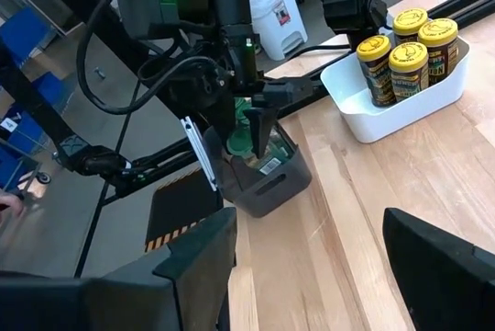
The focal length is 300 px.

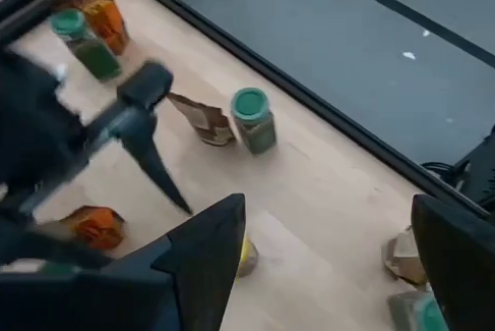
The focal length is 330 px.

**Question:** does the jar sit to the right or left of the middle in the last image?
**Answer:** Left

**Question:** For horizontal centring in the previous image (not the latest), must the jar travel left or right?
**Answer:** Left

